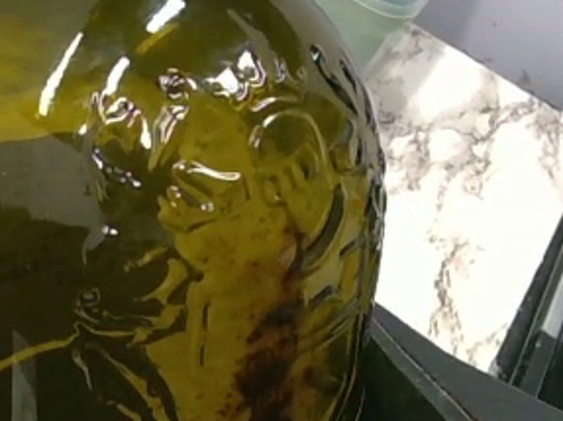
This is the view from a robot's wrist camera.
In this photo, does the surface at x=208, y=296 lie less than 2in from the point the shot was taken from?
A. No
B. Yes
A
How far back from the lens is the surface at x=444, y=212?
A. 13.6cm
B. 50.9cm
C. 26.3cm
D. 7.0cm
B
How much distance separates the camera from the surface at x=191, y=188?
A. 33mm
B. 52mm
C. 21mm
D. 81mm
D
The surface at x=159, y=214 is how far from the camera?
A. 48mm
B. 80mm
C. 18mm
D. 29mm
B
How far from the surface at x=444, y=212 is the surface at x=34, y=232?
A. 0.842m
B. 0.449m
B
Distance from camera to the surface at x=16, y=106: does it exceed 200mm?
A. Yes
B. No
B
